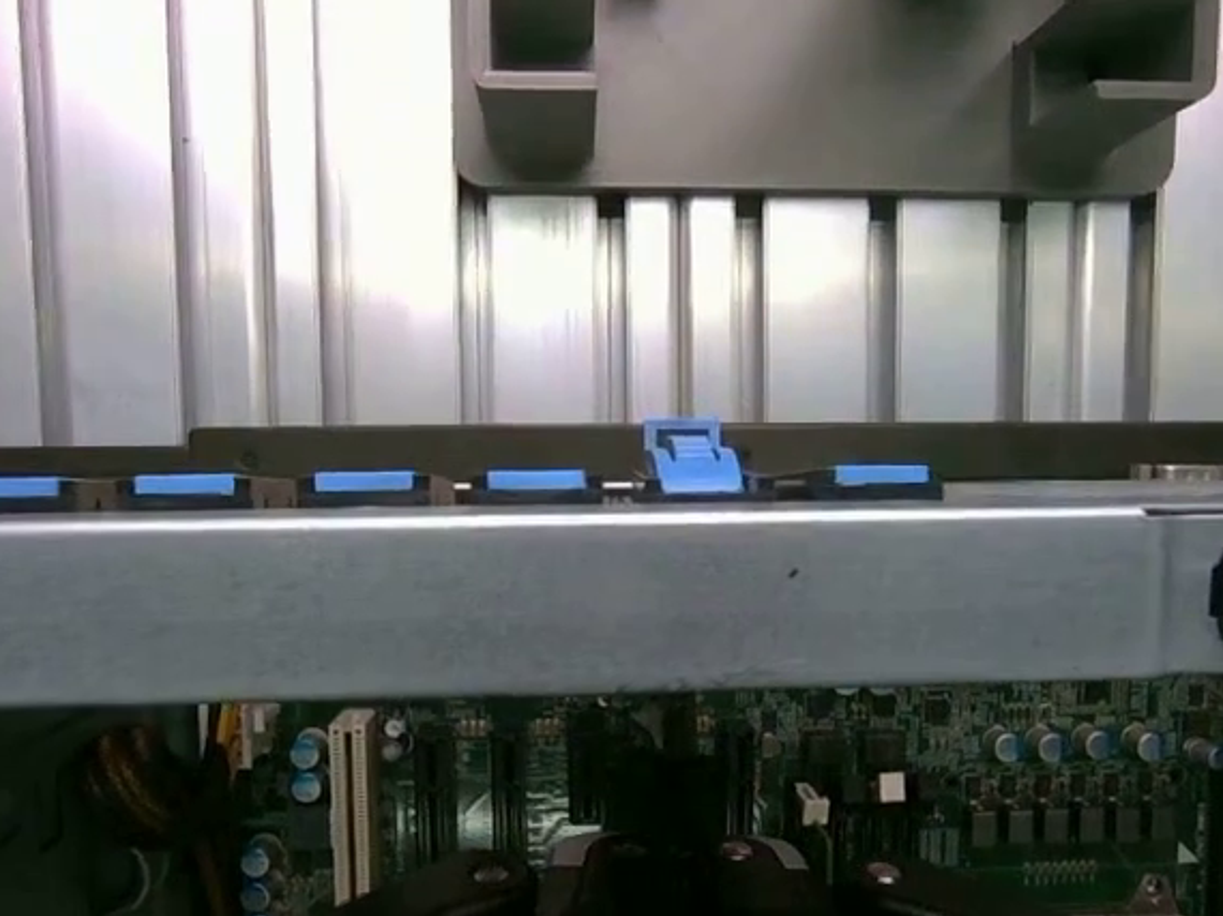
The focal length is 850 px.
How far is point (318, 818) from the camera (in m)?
0.227
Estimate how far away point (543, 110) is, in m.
0.207
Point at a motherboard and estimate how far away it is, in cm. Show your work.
Location: (1061, 792)
Edges: (241, 824), (1204, 795)
Size in pixels = √((1204 − 241)² + (824 − 795)²) = 963 px
Physical size ≈ 27.5 cm
Depth = focal length × physical size / size in pixels = 850 × 27.5 / 963 = 24.3 cm
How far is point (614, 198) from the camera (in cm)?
24.4
